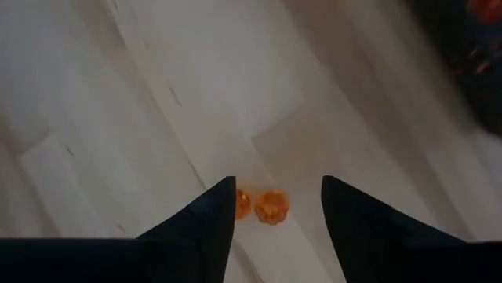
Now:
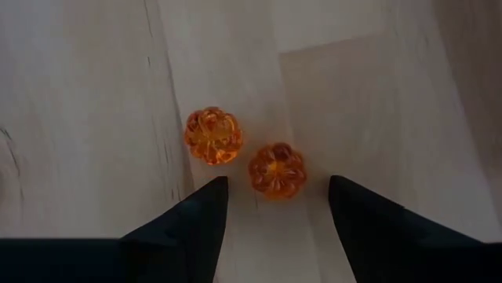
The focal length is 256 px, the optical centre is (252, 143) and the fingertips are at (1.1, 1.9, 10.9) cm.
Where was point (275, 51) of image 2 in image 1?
[247, 136]
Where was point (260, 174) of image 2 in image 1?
[261, 215]
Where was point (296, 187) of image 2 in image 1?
[284, 213]
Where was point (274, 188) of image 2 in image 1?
[272, 220]
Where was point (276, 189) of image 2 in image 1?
[274, 221]
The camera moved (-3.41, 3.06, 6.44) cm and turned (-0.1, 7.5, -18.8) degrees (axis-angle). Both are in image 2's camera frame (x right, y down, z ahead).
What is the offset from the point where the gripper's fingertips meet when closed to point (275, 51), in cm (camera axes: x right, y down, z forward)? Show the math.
In image 1: (247, 136)
Lens distortion: small
Corrected for the turn = (247, 136) rotated by (0.1, -7.5, 18.8) degrees = (216, 129)
Disparity in y = 129 - 51 = 78 px
Pixels from centre = 129 - 143 = -14 px
Depth = (focal length * move down - pixels from centre * move ahead) / disparity = (256 * 3.06 - (-14) * 6.44) / 78 = (783.36 - (-90.16)) / 78 = 873.52 / 78 = 11.2 cm
Right of the camera = (x - centre x) * depth / focal length = (275 - 252) * 11.2 / 256 = 1.0 cm
Down from the camera = (y - centre y) * depth / focal length = (51 - 143) * 11.2 / 256 = -4.0 cm
Offset = (right, down, depth) - fingertips = (1.0, -4.0, 11.2) - (1.1, 1.9, 10.9) = (-0.1, -5.9, 0.3) cm
Would closing now pinch that exact spot? no
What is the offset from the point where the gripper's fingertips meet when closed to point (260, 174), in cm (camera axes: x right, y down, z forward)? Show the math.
In image 1: (261, 215)
Lens distortion: small
Corrected for the turn = (261, 215) rotated by (0.1, -7.5, 18.8) degrees = (204, 209)
Disparity in x = 204 - 260 = -56 px
Pixels from centre = 204 - 252 = -48 px
Depth = (focal length * move right - pixels from centre * move ahead) / disparity = (256 * (-3.41) - (-48) * 6.44) / (-56) = (-872.96 - (-309.12)) / (-56) = -563.84 / (-56) = 10.1 cm
Right of the camera = (x - centre x) * depth / focal length = (260 - 252) * 10.1 / 256 = 0.3 cm
Down from the camera = (y - centre y) * depth / focal length = (174 - 143) * 10.1 / 256 = 1.2 cm
Offset = (right, down, depth) - fingertips = (0.3, 1.2, 10.1) - (1.1, 1.9, 10.9) = (-0.8, -0.7, -0.8) cm
Would closing now pinch that exact spot? yes
